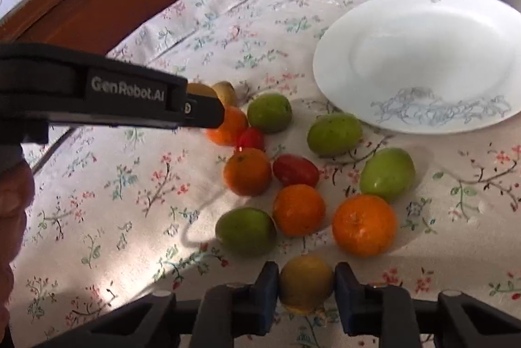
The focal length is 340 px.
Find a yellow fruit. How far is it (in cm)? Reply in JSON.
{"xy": [306, 282], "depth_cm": 12.8}
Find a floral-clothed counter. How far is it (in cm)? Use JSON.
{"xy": [514, 212], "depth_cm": 17.5}
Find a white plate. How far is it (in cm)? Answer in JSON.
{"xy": [437, 34], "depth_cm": 27.1}
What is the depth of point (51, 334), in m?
0.19
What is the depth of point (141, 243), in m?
0.22
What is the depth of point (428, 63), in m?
0.26
